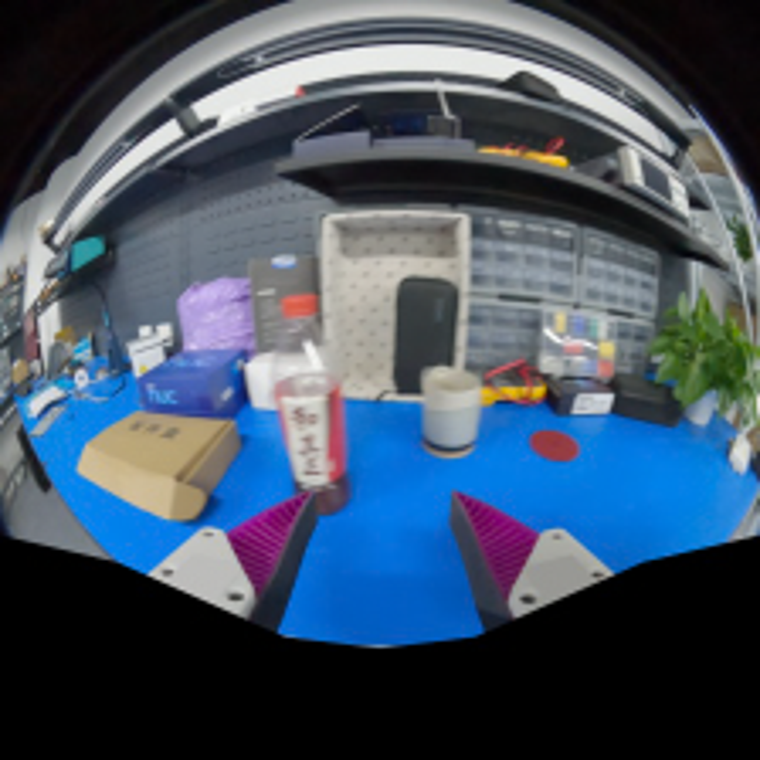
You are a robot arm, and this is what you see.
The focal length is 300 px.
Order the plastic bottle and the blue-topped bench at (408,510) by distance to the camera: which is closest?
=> The plastic bottle.
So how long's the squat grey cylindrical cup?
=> About 13.8 centimetres.
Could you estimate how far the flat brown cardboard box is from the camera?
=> About 31.7 centimetres.
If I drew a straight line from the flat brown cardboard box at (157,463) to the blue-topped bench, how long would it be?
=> About 36.1 centimetres.
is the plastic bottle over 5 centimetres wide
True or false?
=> True.
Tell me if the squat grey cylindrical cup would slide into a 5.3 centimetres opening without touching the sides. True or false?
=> False.
